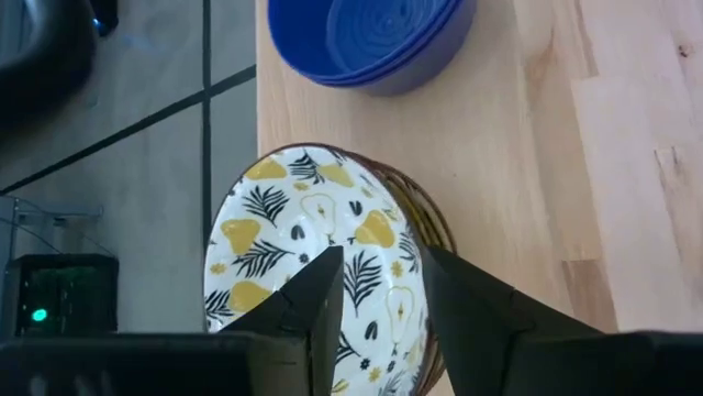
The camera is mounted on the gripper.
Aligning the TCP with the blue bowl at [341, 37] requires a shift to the left.
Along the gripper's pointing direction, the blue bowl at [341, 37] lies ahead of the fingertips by 6.2in.
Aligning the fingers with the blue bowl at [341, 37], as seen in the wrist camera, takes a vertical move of 3.0in up.
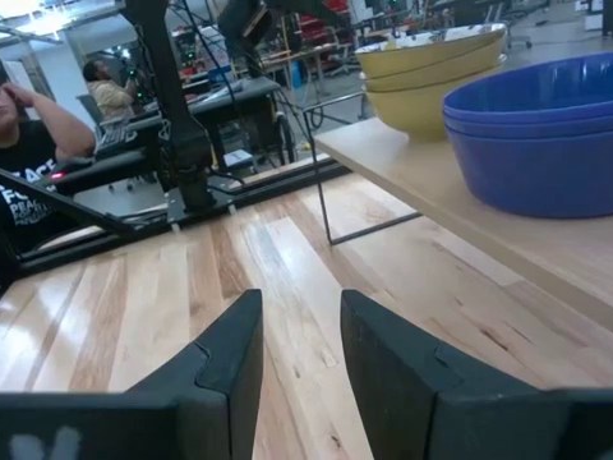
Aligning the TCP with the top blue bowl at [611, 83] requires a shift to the right.
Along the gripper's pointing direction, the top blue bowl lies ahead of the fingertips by 6.3in.
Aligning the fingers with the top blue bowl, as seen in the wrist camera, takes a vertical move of 2.1in up.
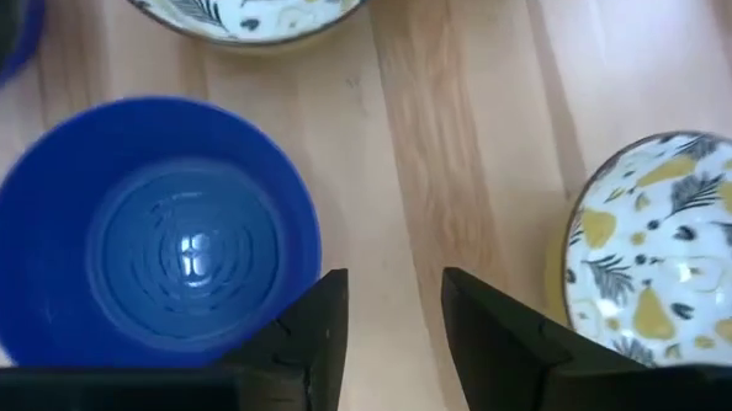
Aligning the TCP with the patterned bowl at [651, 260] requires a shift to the right.
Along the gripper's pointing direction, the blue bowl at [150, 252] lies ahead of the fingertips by 3.0in.
